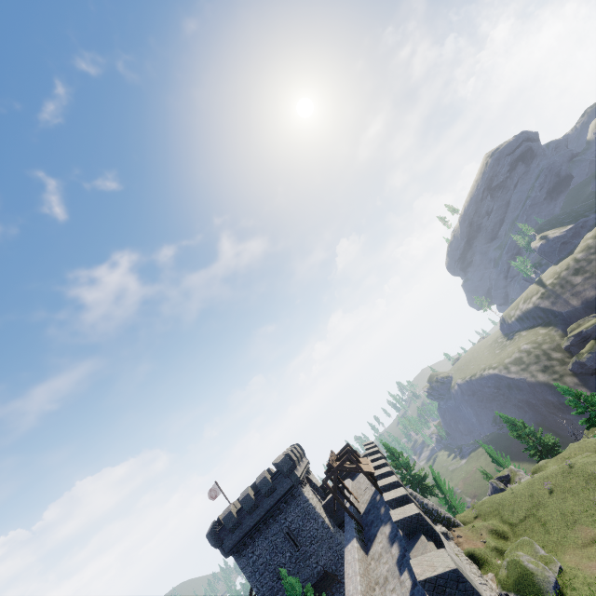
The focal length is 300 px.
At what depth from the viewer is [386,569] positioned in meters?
15.8

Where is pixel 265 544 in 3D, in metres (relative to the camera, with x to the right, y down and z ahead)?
(-3.42, 26.19, 31.69)

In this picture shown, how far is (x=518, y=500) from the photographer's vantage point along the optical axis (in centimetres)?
3164

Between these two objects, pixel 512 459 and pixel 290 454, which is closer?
pixel 290 454

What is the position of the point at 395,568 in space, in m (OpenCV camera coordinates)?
(4.94, 13.74, 15.14)

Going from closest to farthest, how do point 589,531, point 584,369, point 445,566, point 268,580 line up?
point 445,566 → point 589,531 → point 268,580 → point 584,369

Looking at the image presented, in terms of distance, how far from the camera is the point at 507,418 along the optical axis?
43.9 m

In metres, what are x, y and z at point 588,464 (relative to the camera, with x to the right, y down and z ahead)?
(27.61, 15.82, 28.36)

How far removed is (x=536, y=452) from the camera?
42.1 metres

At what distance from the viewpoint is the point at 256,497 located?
107 ft

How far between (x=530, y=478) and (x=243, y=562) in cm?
3386

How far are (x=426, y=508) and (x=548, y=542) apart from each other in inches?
423

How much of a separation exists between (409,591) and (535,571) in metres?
16.0

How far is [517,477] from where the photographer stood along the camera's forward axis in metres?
39.0

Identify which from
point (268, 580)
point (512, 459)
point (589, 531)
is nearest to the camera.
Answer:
point (589, 531)

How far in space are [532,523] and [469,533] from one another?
229 inches

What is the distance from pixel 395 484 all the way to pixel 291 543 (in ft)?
62.9

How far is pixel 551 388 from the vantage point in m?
72.7

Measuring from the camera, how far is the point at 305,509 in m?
32.2

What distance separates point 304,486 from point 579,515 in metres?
25.1

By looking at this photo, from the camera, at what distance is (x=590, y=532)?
76.3 feet

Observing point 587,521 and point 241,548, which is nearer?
point 587,521

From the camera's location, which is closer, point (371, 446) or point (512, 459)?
point (371, 446)
